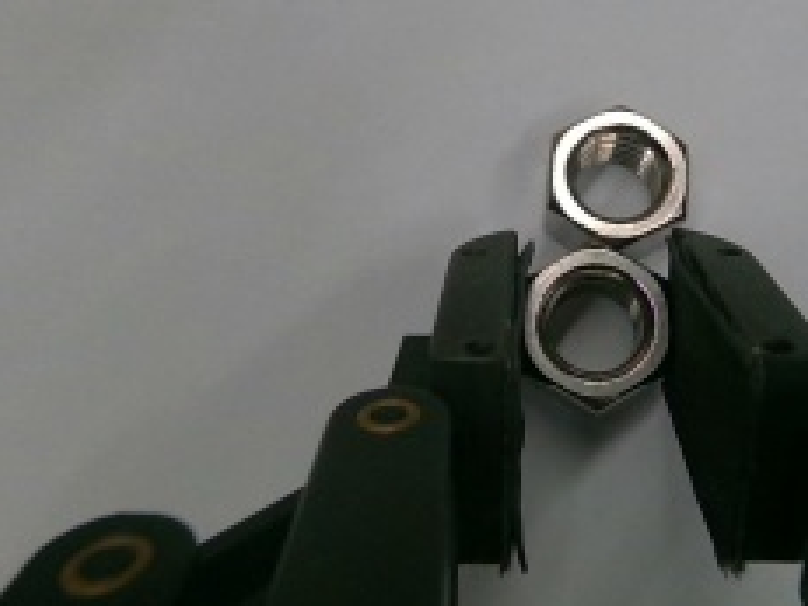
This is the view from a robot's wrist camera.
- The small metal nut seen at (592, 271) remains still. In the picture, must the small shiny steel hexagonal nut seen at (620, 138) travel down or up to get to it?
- down
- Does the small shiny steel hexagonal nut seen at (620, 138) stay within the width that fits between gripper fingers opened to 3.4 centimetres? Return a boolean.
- true
